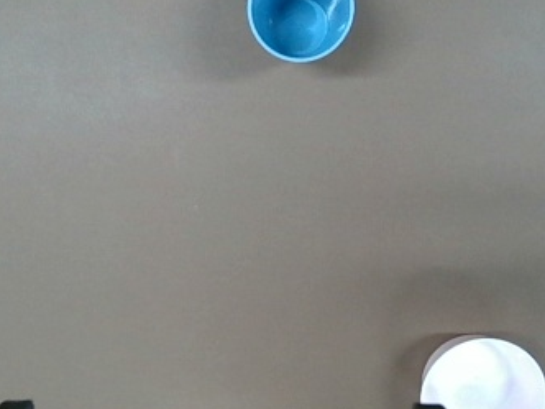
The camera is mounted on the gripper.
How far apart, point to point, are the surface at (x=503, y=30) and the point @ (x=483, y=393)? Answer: About 349 mm.
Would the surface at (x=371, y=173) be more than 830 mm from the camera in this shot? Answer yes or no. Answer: No.
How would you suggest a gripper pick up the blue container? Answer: Pinch it by the rim.
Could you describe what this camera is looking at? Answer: The camera looks down on a plain grey-brown surface that is mostly empty. A blue, open, cup-like container is cut off by the top edge, and a round white object is partly visible in the bottom right corner. Small dark pieces, probably parts of the gripper, poke in along the bottom edge.
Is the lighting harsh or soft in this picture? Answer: It's fairly soft, with blurry-edged shadows around the objects.
